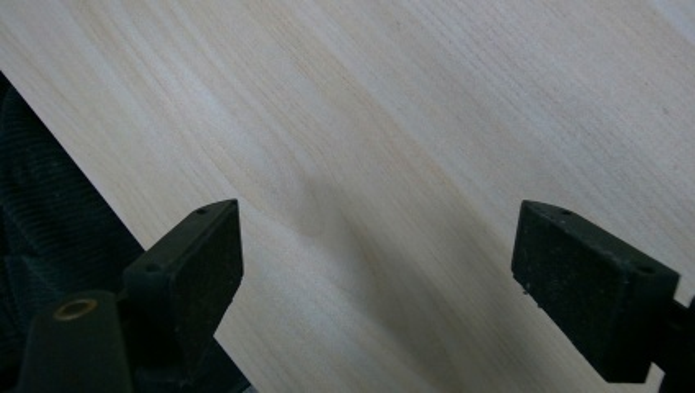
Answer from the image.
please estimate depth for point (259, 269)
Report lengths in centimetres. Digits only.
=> 13.8
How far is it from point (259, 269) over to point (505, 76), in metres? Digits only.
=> 0.112
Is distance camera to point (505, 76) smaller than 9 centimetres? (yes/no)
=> no
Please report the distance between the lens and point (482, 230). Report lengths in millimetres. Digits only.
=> 122
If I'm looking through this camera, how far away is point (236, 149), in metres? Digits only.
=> 0.137
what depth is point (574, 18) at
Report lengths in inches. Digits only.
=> 4.5
